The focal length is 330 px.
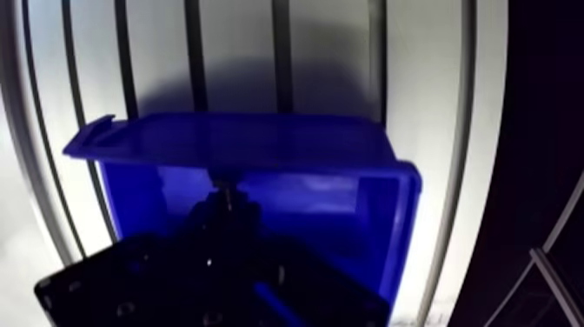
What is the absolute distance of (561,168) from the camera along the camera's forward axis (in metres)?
1.03

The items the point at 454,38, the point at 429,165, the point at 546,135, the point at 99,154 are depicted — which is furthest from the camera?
the point at 546,135

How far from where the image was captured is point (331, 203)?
0.640 feet

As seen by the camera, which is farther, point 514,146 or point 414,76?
point 514,146

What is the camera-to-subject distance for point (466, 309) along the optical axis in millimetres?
1400

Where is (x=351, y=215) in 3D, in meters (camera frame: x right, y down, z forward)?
(0.038, 0.025, 0.196)

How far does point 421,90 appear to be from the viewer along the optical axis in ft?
0.54

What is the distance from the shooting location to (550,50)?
0.85 metres

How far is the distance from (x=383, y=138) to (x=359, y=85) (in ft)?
0.13

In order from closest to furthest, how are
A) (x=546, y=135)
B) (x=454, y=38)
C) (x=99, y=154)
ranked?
(x=99, y=154) < (x=454, y=38) < (x=546, y=135)

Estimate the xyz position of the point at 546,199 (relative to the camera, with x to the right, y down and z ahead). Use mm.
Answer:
(1098, 115, 1104)

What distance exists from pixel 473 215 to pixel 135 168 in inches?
8.42

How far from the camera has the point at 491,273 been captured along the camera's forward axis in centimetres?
129.5

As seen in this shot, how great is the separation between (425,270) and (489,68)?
0.14 meters

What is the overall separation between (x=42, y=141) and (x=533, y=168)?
1.43 metres

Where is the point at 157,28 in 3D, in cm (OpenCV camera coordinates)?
(-7.6, -8.4, 17.1)

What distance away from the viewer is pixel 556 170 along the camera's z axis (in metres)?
1.04

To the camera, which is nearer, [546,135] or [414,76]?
[414,76]

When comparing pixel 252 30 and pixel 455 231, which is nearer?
pixel 252 30

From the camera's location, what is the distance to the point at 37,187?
234 millimetres

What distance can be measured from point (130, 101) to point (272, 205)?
0.376 feet

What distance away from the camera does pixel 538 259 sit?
1201 millimetres

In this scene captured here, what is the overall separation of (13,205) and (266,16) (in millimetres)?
294
